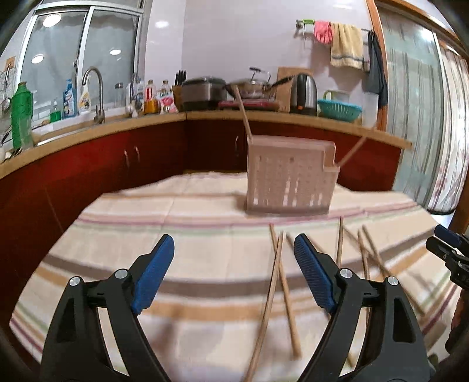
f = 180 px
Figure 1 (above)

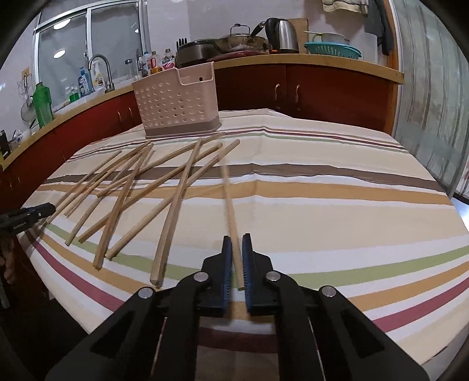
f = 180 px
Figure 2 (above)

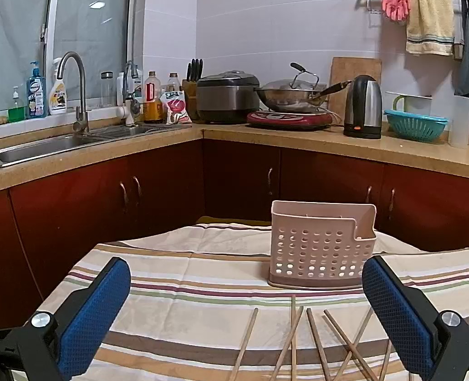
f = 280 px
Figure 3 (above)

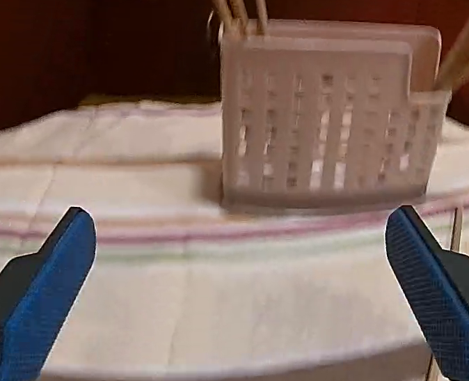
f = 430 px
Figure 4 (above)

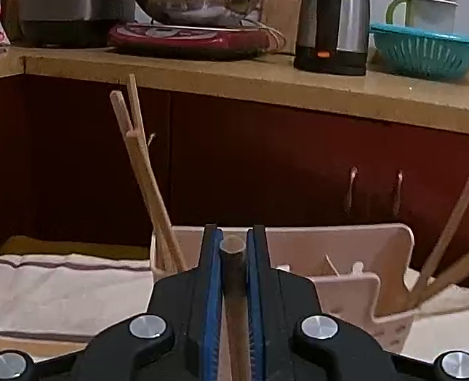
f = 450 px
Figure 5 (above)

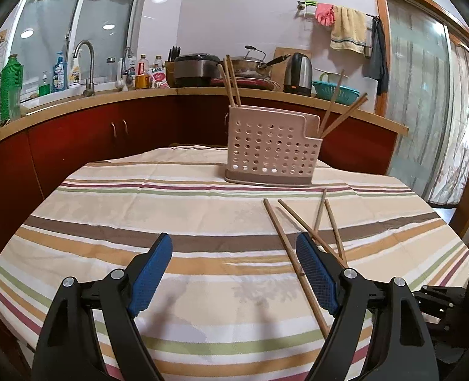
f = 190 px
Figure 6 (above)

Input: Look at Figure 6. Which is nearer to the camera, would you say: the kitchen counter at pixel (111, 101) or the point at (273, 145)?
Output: point at (273, 145)
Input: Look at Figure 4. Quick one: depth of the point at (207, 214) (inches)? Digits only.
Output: 14.1
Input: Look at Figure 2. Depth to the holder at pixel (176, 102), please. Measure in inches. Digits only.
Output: 12.1
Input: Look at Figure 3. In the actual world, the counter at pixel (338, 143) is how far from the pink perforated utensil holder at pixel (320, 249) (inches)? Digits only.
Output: 19.4
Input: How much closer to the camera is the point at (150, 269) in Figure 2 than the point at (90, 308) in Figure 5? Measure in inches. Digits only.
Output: 12.8
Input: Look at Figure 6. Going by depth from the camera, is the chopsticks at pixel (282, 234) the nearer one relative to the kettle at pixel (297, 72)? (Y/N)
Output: Y.
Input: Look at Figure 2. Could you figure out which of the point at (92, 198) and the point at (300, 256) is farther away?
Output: point at (92, 198)
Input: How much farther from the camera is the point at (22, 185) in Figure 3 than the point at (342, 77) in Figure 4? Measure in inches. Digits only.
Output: 11.9
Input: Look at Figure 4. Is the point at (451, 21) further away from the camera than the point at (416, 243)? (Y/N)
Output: Y.
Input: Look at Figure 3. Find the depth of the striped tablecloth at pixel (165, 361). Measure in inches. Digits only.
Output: 13.0
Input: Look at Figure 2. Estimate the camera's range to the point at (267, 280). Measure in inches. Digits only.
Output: 2.8
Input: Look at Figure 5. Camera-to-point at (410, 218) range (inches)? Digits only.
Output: 27.7
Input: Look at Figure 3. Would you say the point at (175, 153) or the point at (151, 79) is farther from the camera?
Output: point at (151, 79)
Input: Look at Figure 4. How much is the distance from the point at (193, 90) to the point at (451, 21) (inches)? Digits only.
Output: 21.9
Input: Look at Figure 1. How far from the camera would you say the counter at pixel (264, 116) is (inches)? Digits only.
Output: 29.2
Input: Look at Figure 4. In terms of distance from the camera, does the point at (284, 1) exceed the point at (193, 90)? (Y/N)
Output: N.
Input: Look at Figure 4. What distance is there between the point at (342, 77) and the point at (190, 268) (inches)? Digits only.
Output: 6.8
